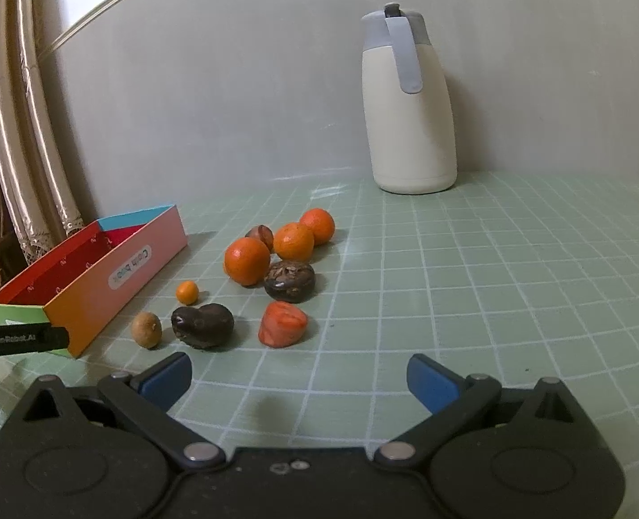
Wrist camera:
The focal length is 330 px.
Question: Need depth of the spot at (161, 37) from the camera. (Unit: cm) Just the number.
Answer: 51

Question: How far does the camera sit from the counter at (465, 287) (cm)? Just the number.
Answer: 24

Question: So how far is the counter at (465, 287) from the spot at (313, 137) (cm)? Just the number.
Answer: 42

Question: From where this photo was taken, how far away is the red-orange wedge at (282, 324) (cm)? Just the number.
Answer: 21

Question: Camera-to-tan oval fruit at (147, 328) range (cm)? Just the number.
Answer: 22

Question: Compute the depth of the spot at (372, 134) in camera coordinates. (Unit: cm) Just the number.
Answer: 45

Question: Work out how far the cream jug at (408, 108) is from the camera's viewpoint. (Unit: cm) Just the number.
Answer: 39

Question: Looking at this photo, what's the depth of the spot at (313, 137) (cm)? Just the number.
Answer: 57

